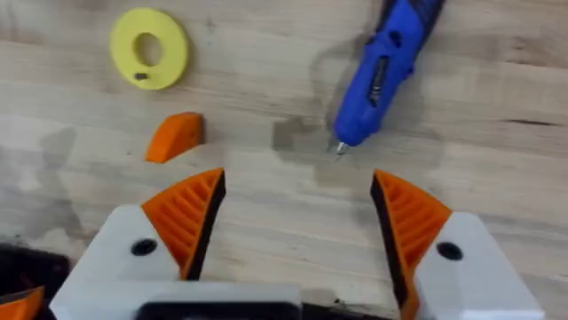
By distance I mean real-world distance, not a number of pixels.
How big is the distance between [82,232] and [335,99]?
1.270 feet

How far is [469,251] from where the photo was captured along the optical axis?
0.394 ft

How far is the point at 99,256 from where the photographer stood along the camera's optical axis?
0.369ft

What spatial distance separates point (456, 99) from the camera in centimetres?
35.4

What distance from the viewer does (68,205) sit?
440mm

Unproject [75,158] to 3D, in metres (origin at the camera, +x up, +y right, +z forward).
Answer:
(-0.005, -0.275, 0.421)

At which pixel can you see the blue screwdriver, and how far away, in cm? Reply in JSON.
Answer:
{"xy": [383, 71], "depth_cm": 31.6}

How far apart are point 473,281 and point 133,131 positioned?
39.8cm

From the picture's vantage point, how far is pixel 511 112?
1.152ft

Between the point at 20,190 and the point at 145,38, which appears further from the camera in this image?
the point at 20,190

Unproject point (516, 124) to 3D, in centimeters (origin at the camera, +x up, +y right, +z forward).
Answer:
(3.3, 25.0, 35.3)

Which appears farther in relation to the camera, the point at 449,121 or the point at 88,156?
the point at 88,156

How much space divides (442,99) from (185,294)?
0.344 meters

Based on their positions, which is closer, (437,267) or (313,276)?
(437,267)

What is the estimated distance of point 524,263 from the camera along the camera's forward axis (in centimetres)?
39.3

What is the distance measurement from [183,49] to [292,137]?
158mm

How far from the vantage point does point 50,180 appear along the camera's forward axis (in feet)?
1.420

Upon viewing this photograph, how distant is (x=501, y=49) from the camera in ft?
1.109
